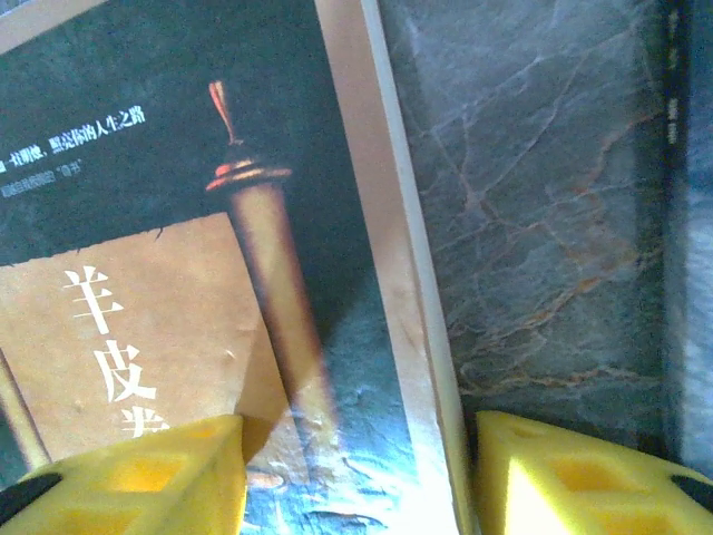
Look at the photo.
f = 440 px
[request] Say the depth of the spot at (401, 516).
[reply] 83 millimetres
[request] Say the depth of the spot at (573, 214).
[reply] 67 millimetres
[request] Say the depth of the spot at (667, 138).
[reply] 60 millimetres
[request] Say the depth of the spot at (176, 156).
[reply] 81 millimetres
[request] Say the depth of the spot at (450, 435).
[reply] 75 millimetres
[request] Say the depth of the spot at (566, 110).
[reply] 63 millimetres
